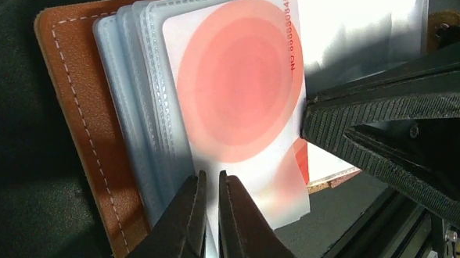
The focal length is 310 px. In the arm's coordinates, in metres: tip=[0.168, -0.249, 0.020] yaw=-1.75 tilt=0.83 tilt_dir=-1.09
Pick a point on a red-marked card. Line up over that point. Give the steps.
Red-marked card: at (236, 62)
Spot straight below the gripper: (207, 189)
Error right in the picture ≈ 0.008 m
Error up in the picture ≈ 0.040 m
Picture right, in the arm's axes = (cos(yaw), sin(yaw)) = (cos(-1.75), sin(-1.75)) = (-0.178, -0.984)
Picture up, in the arm's axes = (-sin(yaw), cos(yaw)) = (0.984, -0.178)
Move = error right × picture right + error up × picture up = 0.008 × (-0.178, -0.984) + 0.040 × (0.984, -0.178) = (0.038, -0.015) m
New position = tip + move = (0.168, -0.249) + (0.038, -0.015) = (0.206, -0.264) m
Distance to move = √(0.038² + (-0.015)²) = 0.041 m
Lined up already (within 0.02 m)? 0.041 ≥ 0.02, so no
